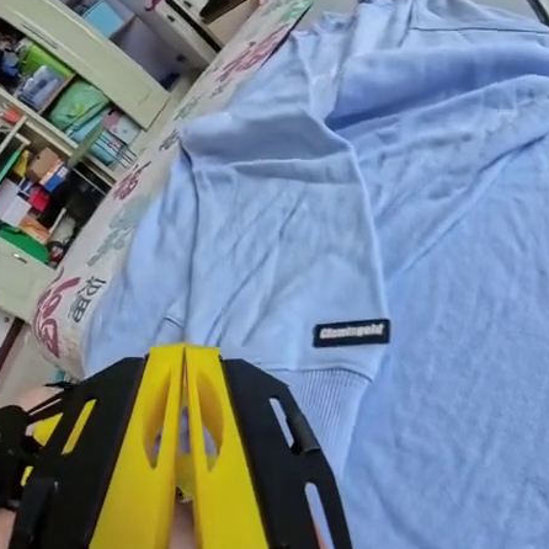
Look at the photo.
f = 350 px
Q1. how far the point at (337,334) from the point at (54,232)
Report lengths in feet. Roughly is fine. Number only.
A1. 11

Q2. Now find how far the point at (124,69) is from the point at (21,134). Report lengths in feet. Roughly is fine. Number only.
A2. 4

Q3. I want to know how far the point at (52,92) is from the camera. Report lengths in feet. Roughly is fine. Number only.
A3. 8

